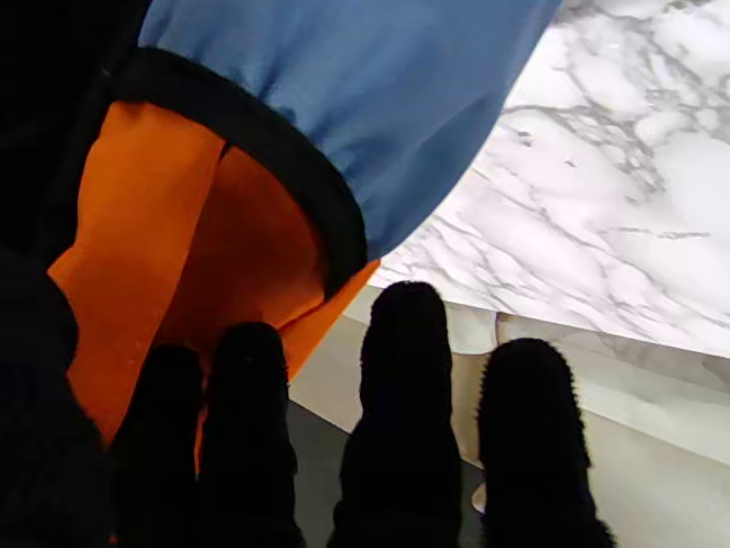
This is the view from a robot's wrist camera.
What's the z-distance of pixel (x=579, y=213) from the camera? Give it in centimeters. 34.0
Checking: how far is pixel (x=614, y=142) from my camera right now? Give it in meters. 0.278
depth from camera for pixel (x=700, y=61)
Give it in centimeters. 22.5
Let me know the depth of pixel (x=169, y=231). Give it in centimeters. 11.4
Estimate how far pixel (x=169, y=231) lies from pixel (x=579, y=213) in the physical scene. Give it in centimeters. 26.8
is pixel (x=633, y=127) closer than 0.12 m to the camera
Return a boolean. false
